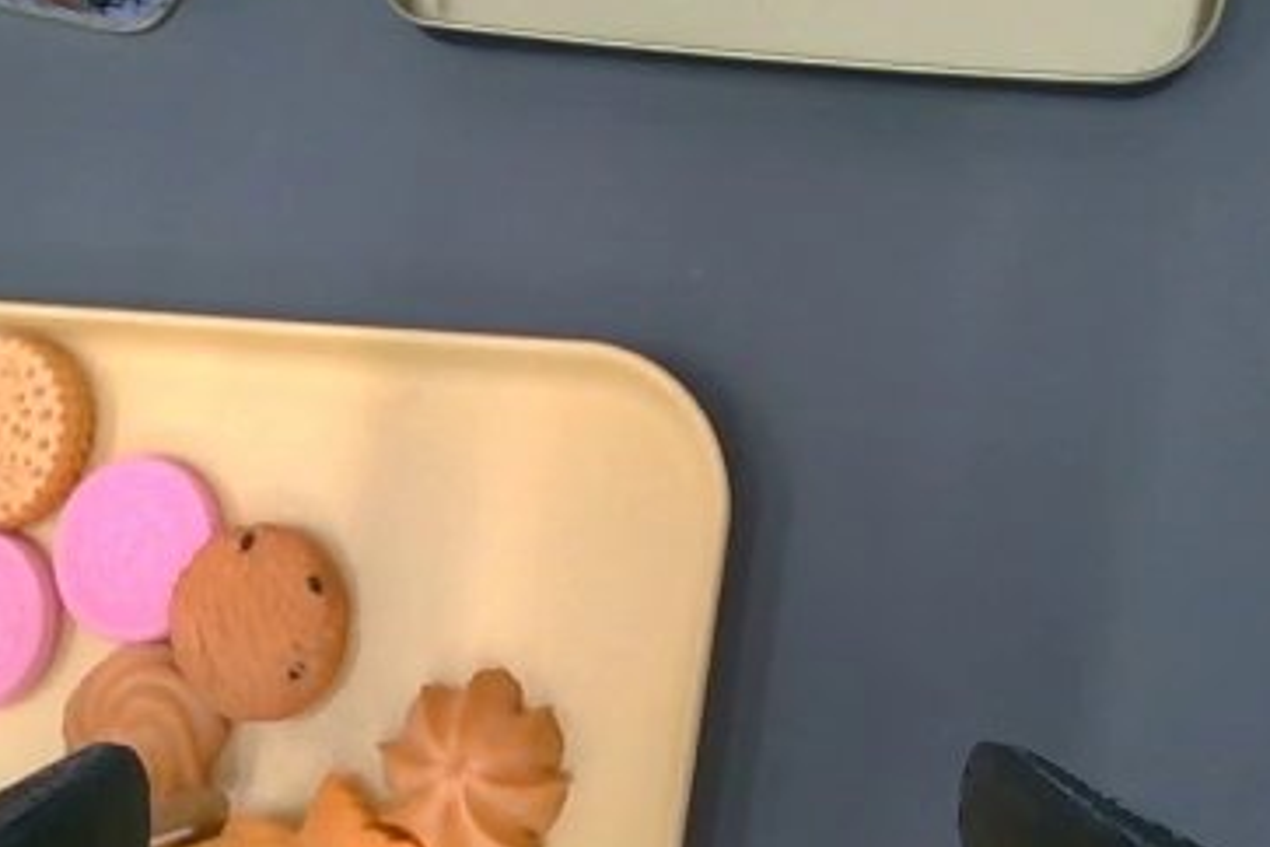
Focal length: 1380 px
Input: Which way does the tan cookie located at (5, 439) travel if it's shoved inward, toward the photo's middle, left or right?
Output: right
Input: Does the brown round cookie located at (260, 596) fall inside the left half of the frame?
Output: yes
